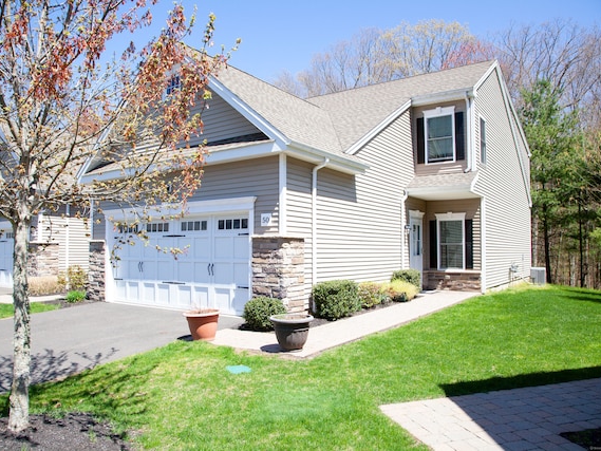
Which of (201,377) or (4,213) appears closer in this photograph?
(4,213)

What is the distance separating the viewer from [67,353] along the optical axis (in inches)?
309

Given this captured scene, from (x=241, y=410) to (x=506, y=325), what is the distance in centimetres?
671

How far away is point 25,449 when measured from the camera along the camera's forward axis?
389cm

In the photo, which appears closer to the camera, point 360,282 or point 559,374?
point 559,374

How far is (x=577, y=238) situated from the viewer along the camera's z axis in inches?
943

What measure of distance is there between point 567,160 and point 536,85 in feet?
15.7

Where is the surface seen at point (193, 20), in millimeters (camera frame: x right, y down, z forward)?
(-1046, -2008, 4562)

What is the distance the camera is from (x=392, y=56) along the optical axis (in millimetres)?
30967

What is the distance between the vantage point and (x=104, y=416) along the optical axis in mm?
4980

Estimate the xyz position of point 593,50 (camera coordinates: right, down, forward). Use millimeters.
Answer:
(16566, -9936, 26827)

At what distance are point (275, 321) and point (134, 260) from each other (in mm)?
6901

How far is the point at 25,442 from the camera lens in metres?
4.04

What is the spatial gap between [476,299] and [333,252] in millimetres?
5062

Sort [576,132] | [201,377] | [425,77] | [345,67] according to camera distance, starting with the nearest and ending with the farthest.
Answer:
[201,377] → [425,77] → [576,132] → [345,67]

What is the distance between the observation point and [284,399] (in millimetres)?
5365

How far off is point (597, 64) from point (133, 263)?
2727 cm

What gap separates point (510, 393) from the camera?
221 inches

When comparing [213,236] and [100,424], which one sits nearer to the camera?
[100,424]

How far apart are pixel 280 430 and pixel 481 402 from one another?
2324mm

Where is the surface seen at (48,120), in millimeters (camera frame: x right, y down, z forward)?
(-2510, -1040, 4600)

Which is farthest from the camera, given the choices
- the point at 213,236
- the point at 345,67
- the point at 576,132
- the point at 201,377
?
the point at 345,67

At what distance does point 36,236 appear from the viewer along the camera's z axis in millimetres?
16492
